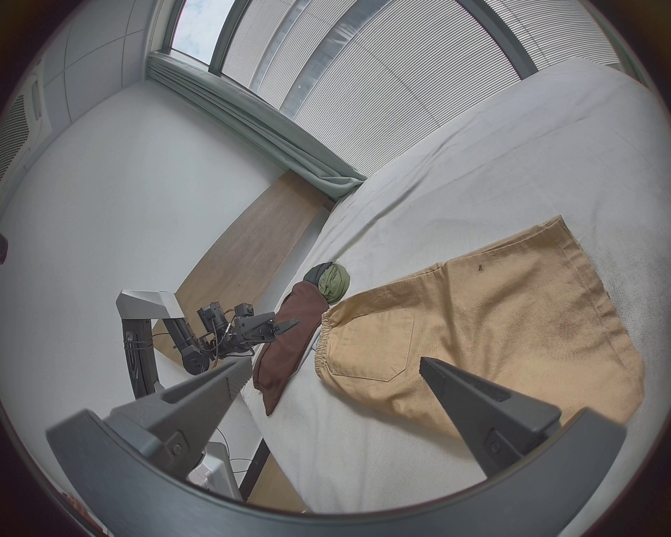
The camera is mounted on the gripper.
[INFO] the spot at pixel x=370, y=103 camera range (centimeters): 83.2
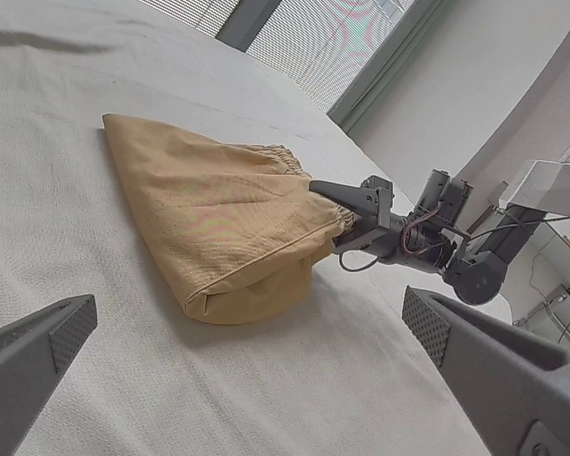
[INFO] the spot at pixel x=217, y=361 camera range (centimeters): 25.8
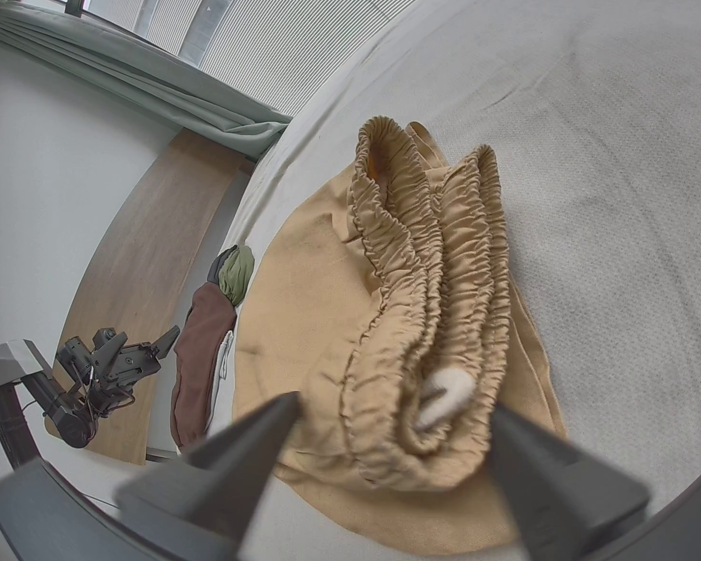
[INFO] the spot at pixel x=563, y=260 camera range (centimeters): 8.0
